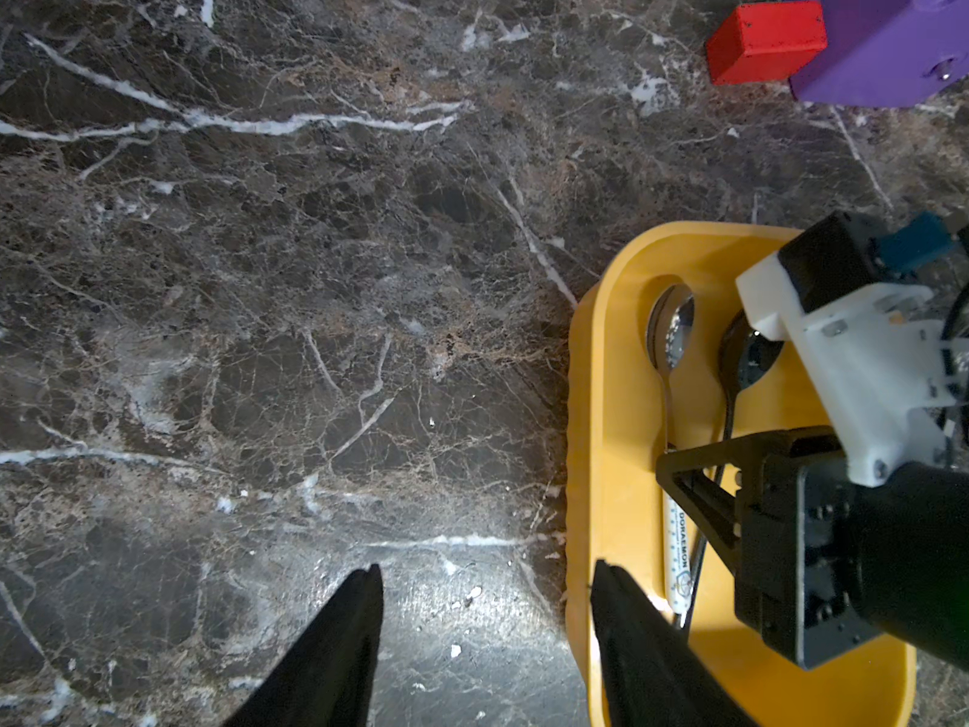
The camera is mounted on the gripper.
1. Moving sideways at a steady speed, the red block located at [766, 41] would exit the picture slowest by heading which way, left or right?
left
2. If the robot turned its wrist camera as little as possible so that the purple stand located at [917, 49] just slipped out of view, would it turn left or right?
left
